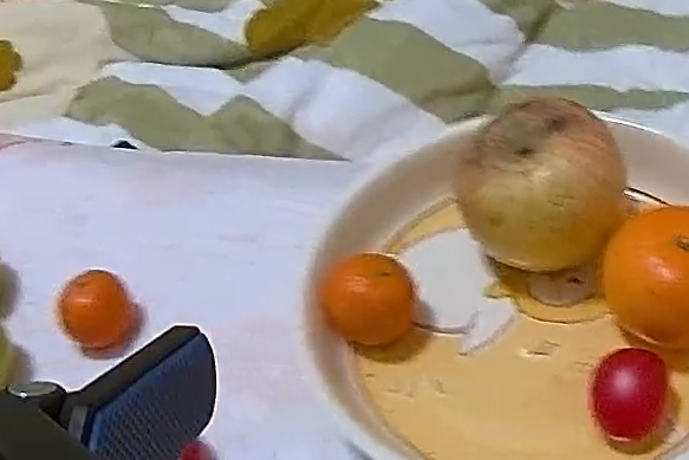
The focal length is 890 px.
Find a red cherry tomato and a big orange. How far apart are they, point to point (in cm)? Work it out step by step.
Red cherry tomato: at (631, 395), depth ~ 29.8 cm
Big orange: at (678, 276), depth ~ 31.5 cm
Gap in the image plane ~ 4.4 cm
Depth gap = 31.5 - 29.8 = 1.7 cm
Straight-line distance = sqrt(gap in the image plane**2 + depth gap**2) = sqrt(4.4**2 + 1.7**2) = 4.7 cm
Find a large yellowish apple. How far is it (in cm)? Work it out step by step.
Position in the image: (540, 185)
Edges: (496, 262), (588, 111)
Apparent size = sqrt((588 - 496)**2 + (262 - 111)**2) = 177 px
Physical size ~ 7.1 cm
Depth = focal length * physical size / apparent size = 890 * 7.1 / 177 = 35.7 cm
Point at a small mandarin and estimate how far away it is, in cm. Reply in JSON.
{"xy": [96, 309], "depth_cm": 35.6}
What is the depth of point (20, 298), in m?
0.394
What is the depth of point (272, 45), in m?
0.858
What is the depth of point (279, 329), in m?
0.370
